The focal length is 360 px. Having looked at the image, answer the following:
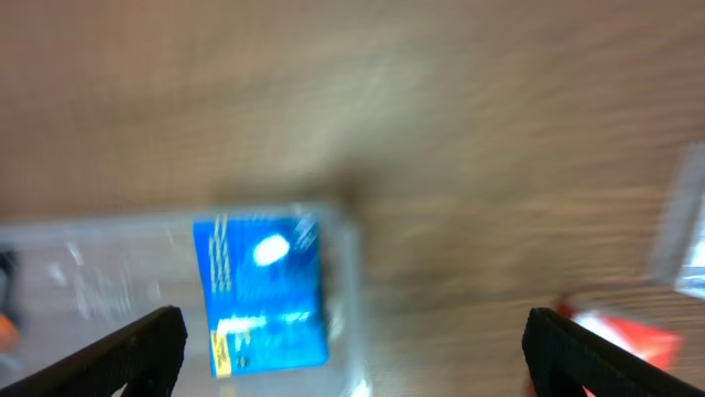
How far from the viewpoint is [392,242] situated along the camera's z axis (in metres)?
0.280

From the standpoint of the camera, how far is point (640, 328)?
0.832 ft

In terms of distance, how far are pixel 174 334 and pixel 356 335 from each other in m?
0.216

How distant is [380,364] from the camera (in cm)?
28.9

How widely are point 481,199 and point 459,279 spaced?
0.215 feet

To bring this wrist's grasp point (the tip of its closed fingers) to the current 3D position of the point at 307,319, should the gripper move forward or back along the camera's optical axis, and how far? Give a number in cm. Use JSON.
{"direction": "forward", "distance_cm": 15.3}

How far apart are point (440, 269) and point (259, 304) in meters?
0.139

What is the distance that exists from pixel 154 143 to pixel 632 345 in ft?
1.255

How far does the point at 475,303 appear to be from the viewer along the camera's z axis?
28.3cm

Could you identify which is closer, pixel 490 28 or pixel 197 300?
pixel 490 28

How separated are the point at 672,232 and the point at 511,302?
136mm

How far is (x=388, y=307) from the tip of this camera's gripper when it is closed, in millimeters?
200

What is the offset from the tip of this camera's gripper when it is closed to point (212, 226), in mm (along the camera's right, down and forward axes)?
(-92, -15, 146)

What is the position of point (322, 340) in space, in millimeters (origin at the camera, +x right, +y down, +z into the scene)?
(-19, 101, 252)

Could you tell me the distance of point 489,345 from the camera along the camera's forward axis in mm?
287

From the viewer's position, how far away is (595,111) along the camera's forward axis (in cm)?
26.9

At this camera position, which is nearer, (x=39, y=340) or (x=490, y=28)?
(x=490, y=28)

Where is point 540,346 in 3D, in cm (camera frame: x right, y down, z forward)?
(4.7, 3.7, 8.7)

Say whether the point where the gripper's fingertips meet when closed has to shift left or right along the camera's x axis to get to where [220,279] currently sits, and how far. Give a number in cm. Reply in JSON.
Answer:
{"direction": "left", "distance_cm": 8.7}

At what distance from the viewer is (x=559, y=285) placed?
0.923 ft

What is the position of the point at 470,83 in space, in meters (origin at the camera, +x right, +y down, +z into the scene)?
(0.092, -0.085, 0.268)

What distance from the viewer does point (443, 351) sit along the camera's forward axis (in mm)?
287

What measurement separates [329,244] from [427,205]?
82 mm

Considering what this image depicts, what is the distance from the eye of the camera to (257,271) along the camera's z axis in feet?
0.798
